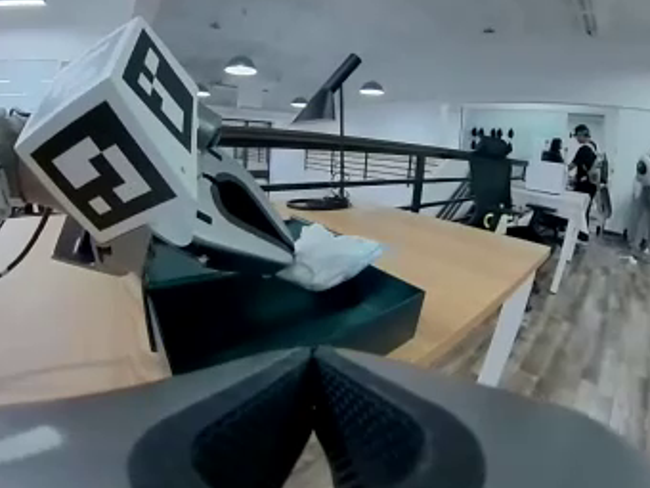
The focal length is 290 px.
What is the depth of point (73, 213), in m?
0.124
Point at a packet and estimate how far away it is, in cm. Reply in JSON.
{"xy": [333, 259], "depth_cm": 24.3}
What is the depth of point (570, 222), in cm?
188.6
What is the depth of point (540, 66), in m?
4.201
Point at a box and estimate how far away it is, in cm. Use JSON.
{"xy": [276, 312], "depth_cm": 32.8}
